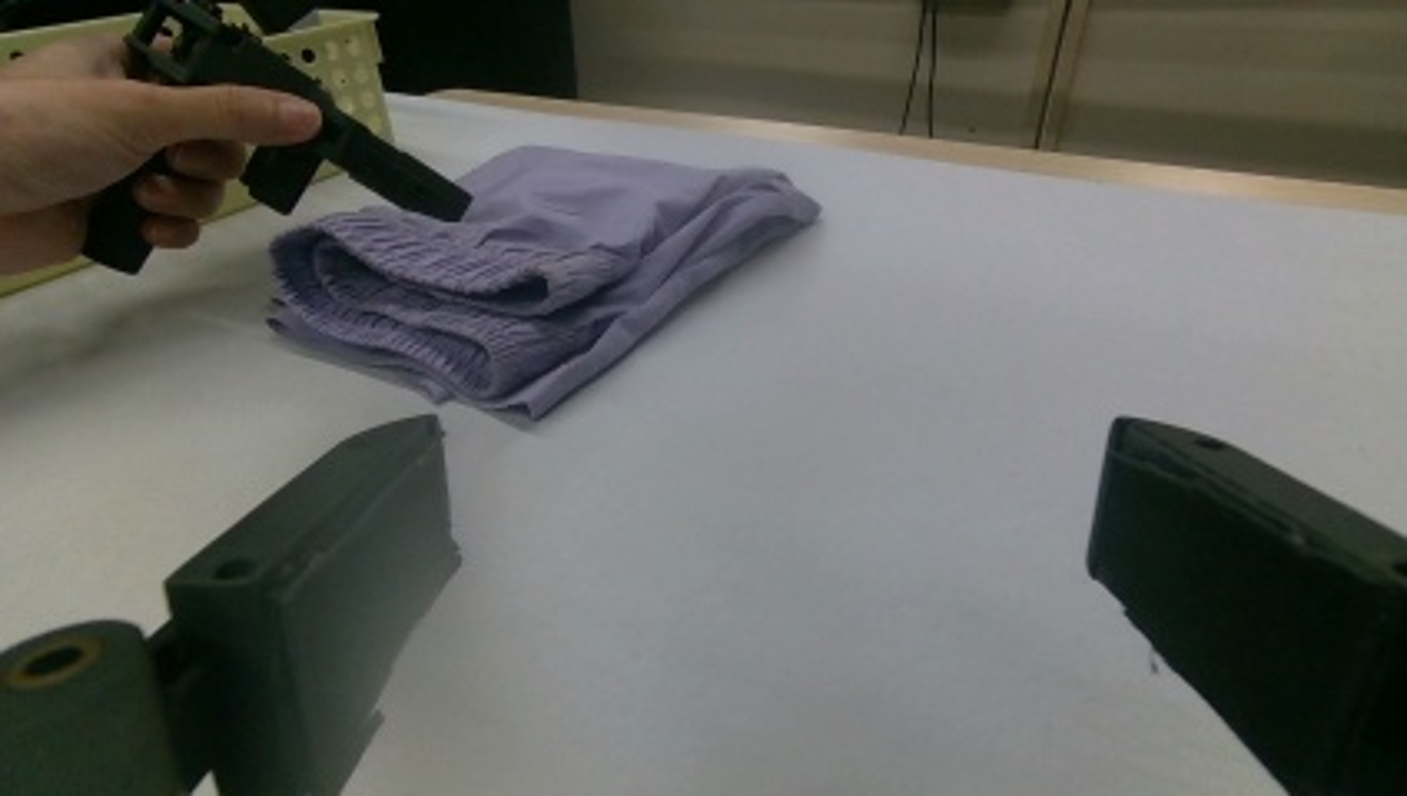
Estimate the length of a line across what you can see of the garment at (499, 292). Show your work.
True size ≈ 20.9 cm
Edges: (327, 355), (792, 186)
Size in pixels = √((792 - 327)² + (355 - 186)²) = 495 px
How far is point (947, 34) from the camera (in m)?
1.328
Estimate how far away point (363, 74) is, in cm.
44.5
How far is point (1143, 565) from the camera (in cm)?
8.8
